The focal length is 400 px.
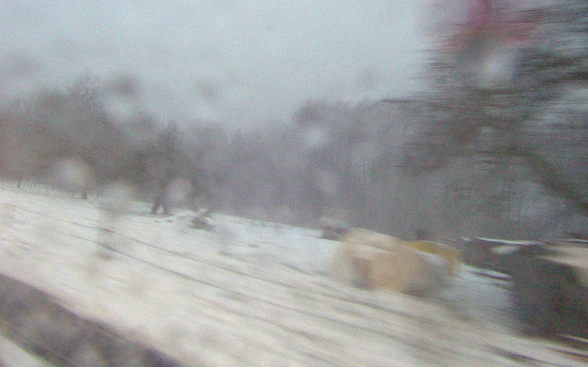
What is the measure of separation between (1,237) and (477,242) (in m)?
6.64

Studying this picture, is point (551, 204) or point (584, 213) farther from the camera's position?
point (551, 204)

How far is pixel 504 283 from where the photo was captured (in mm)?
15913

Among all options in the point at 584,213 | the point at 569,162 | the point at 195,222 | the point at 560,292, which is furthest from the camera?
the point at 195,222

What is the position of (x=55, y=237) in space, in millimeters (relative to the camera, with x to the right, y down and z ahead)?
(-4035, 876, 6551)

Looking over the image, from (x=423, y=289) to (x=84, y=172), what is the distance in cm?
2708

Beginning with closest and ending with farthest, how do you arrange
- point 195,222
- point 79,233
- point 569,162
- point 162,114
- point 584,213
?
point 162,114 → point 569,162 → point 584,213 → point 79,233 → point 195,222

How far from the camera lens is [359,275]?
8.81 meters

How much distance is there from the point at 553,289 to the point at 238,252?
699 centimetres

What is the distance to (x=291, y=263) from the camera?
10.5 metres

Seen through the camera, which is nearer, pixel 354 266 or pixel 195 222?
pixel 354 266

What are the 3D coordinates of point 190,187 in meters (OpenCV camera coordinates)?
(-6.97, 0.30, 26.58)

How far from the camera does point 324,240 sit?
23.6 metres

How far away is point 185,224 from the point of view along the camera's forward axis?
1679 centimetres

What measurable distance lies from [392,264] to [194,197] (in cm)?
1711

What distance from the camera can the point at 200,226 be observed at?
55.2 feet

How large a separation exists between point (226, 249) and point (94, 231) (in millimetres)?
3237

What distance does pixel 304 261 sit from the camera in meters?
11.6

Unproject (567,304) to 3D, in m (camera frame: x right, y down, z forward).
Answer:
(3.81, 1.63, 5.82)

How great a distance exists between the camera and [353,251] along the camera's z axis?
28.7ft

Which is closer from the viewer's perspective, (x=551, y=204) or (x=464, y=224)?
(x=464, y=224)

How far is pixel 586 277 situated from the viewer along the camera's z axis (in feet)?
18.8

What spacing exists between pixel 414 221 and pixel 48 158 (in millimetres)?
25385
